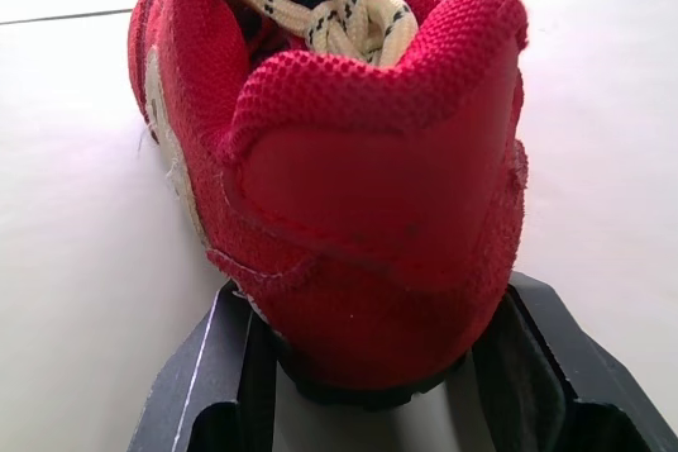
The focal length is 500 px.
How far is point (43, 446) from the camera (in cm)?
8.9
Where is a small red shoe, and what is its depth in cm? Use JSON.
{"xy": [335, 132], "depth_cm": 5.1}
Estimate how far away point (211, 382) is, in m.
0.07
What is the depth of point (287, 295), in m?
0.06
